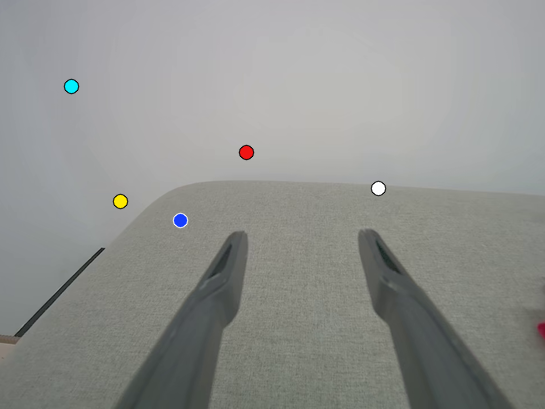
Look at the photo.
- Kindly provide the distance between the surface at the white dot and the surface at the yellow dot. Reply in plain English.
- The vector from the surface at the white dot to the surface at the yellow dot has a length of 681 mm.
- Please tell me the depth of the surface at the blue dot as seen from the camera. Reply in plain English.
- The range from the camera to the surface at the blue dot is 407 mm.
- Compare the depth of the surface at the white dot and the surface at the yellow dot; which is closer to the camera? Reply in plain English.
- Out of the surface at the white dot and the surface at the yellow dot, closest to the camera is the surface at the white dot.
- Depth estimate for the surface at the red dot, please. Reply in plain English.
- From the look of it, the surface at the red dot is 653 mm from the camera.
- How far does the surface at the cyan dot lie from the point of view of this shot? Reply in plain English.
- The range from the camera to the surface at the cyan dot is 641 mm.
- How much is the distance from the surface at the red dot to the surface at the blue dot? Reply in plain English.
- The surface at the red dot and the surface at the blue dot sit about 292 mm from each other.
